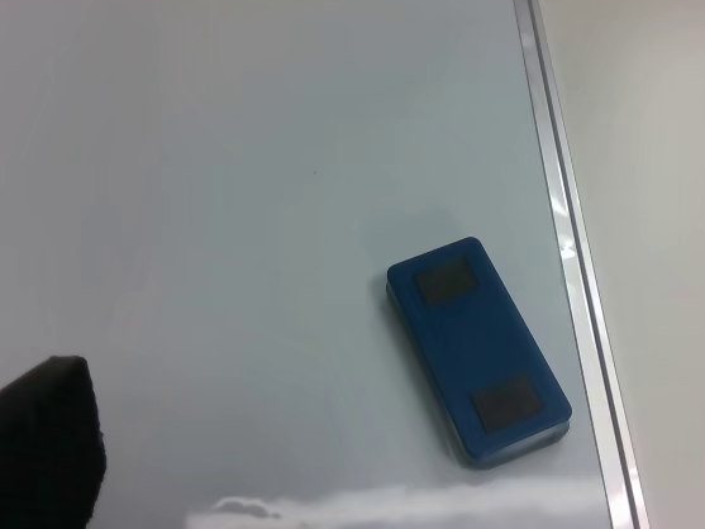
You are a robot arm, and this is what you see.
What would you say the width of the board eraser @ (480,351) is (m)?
about 0.06m
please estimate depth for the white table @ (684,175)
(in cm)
about 48cm
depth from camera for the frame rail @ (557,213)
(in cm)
about 47cm
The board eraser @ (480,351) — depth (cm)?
about 38cm
